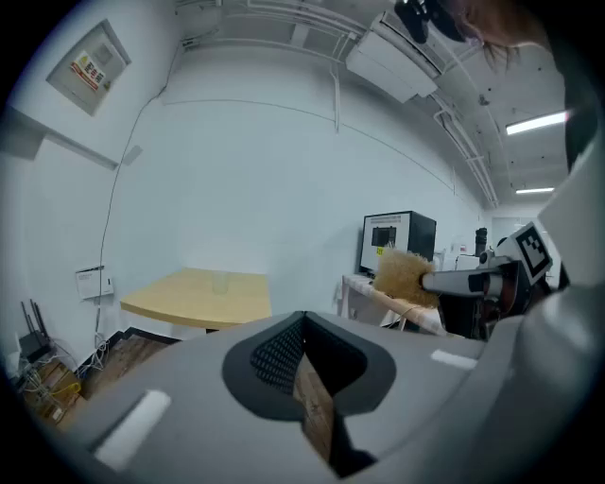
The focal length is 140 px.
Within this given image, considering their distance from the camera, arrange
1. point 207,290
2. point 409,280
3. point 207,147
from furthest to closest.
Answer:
point 207,147, point 207,290, point 409,280

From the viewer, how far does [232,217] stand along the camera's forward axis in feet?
3.065

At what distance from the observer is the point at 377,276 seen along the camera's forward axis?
0.595 feet

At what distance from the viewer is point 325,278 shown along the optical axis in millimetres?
1137

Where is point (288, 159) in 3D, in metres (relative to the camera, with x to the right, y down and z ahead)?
(-0.103, -0.640, 1.010)

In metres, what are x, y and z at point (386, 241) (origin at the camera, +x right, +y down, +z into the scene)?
(0.563, 0.000, 0.871)

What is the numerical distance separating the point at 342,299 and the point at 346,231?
1.841 feet

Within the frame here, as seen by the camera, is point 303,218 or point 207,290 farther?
point 303,218

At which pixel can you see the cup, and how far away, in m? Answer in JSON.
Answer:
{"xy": [219, 283], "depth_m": 0.559}

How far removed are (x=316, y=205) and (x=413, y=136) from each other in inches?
75.36

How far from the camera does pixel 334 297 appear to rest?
3.827 feet

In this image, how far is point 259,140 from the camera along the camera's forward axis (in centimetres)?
94.2

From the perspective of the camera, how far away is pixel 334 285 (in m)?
1.161

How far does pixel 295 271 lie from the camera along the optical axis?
1.069 m

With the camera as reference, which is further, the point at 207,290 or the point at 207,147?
the point at 207,147

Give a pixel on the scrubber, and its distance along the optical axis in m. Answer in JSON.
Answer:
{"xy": [406, 275], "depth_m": 0.158}

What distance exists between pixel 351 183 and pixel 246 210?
0.895 m

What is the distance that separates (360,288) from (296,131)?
1.304 m

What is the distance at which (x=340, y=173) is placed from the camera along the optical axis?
1.128 m
